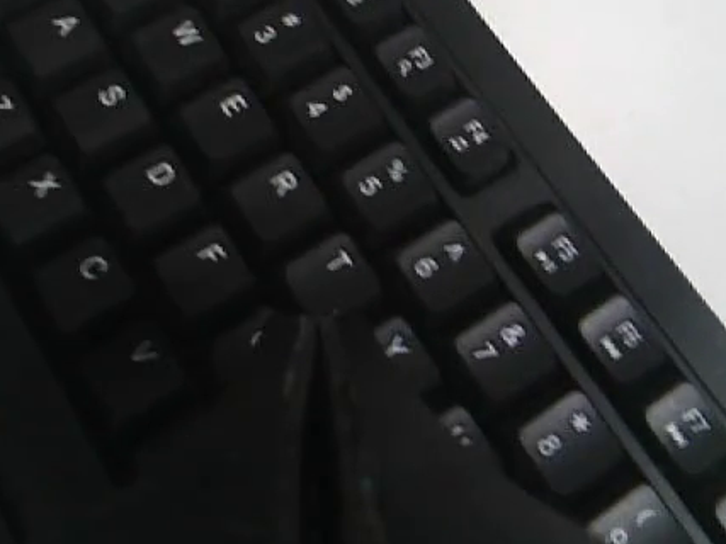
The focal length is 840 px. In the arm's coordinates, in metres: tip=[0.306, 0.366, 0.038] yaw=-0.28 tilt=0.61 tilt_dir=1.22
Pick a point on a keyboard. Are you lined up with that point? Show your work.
Keyboard: pixel (145, 85)
Where the gripper would land, going straight down: (302, 414)
Offset right in the picture ≈ -0.031 m
Offset up in the picture ≈ 0.061 m
Picture right, in the arm's axes = (cos(yaw), sin(yaw)) = (cos(-0.28), sin(-0.28)) = (0.961, -0.276)
Picture up, in the arm's axes = (-sin(yaw), cos(yaw)) = (0.276, 0.961)
Move = offset right × picture right + offset up × picture up = -0.031 × (0.961, -0.276) + 0.061 × (0.276, 0.961) = (-0.013, 0.067) m
Target = tip + move = (0.306, 0.366) + (-0.013, 0.067) = (0.293, 0.433) m
Length of the move = √((-0.013)² + 0.067²) = 0.068 m
Lined up (within 0.02 m)? 0.068 ≥ 0.02, so no
